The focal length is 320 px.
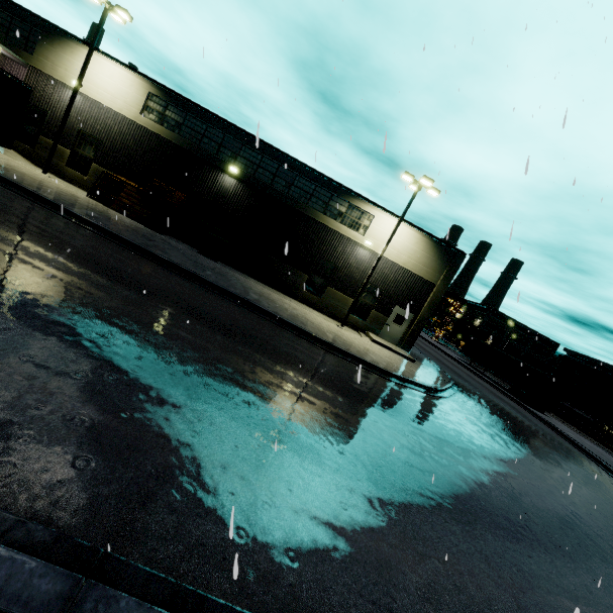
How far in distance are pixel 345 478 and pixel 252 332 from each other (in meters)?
5.96

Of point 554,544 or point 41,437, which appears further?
point 554,544

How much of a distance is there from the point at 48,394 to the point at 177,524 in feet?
7.77

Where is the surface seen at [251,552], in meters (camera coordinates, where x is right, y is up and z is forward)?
(-0.60, -2.68, 3.55)

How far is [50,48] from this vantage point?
18928 mm

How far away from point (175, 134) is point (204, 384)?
19509 mm

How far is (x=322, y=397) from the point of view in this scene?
28.5ft

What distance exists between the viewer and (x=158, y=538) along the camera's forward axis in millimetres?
3161

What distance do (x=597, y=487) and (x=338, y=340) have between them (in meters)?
13.7

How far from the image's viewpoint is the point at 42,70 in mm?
19118

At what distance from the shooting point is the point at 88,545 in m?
2.74

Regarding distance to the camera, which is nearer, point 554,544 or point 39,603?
point 39,603

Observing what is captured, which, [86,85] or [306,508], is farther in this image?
[86,85]

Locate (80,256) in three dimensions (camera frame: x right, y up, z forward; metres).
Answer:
(-6.61, 1.48, 9.28)

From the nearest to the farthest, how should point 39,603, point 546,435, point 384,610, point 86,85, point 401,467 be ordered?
point 39,603, point 384,610, point 401,467, point 86,85, point 546,435

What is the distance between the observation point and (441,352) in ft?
147

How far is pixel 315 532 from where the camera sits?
4277mm

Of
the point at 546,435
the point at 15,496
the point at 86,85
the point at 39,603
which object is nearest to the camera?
the point at 39,603

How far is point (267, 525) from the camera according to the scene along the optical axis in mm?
3977

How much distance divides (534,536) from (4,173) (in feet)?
70.0

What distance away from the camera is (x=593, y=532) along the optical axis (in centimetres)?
965

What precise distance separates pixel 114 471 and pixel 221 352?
14.5ft

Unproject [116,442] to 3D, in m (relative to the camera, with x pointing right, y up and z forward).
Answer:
(-2.33, -1.67, 3.94)
